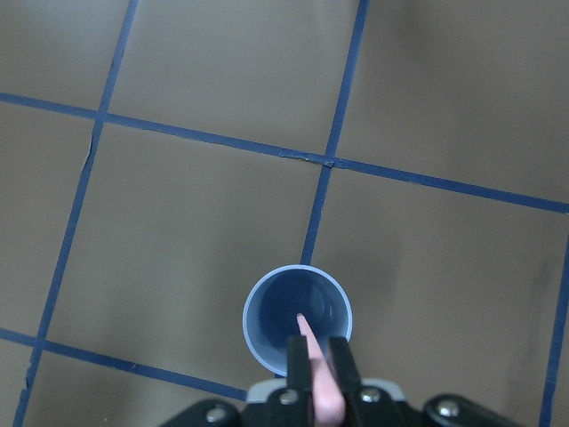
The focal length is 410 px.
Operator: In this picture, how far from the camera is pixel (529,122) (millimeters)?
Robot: 404 millimeters or so.
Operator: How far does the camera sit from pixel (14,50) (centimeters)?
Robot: About 45.0 centimeters from the camera.
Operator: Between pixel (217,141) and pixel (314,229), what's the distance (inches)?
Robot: Close to 5.2 inches.
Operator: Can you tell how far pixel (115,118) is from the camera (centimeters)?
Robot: Looks like 43.3 centimeters.
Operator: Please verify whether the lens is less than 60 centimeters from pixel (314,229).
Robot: Yes.
